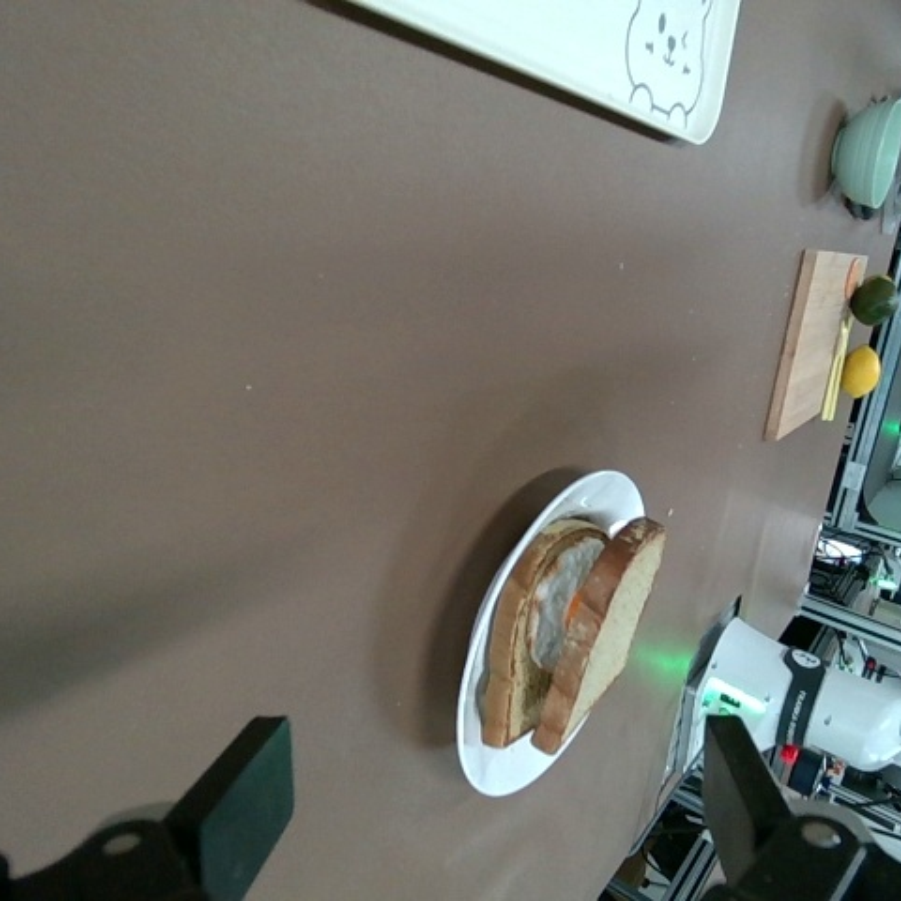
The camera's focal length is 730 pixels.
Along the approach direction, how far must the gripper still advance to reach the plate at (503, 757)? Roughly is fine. About 29 centimeters.
